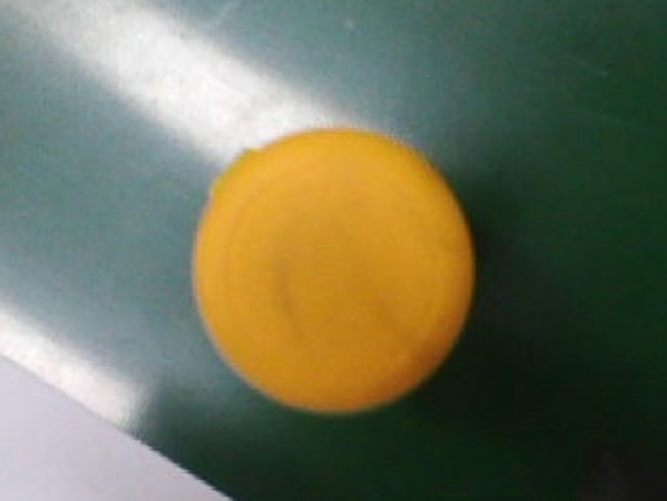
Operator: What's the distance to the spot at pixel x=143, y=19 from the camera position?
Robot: Somewhere near 21.1 centimetres.
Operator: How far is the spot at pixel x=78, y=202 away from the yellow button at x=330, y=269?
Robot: It's about 7.9 centimetres.
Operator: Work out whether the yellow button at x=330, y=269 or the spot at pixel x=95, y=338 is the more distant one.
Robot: The spot at pixel x=95, y=338.
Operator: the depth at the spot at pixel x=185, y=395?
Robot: Somewhere near 21.4 centimetres.
